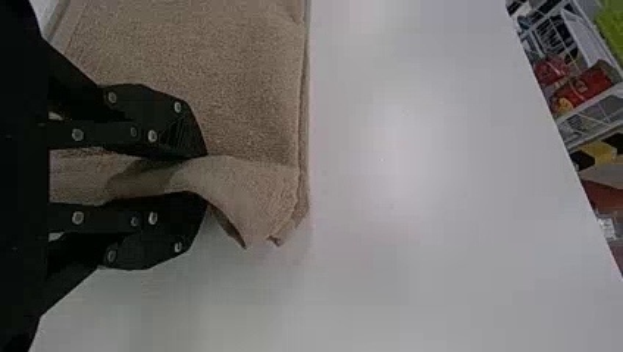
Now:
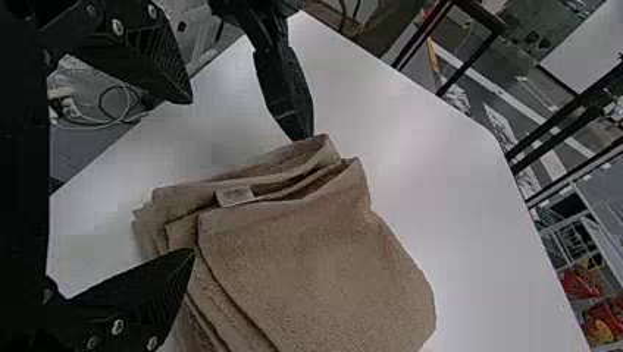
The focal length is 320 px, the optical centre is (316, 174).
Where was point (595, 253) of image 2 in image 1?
[571, 46]
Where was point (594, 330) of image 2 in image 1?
[557, 106]
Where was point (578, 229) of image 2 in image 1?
[557, 25]
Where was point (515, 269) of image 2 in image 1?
out of view
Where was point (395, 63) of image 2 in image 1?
out of view
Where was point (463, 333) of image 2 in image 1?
[408, 31]
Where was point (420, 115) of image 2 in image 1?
out of view
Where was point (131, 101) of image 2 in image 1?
out of view
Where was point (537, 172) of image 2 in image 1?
out of view
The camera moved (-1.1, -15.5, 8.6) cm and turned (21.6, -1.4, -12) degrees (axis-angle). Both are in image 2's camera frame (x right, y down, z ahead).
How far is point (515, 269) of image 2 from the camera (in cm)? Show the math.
Same point in image 1: out of view, so can't triangulate
Depth ≈ 44.0 cm
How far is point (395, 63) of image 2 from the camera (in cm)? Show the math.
Same point in image 1: out of view, so can't triangulate
Depth ≈ 174.4 cm
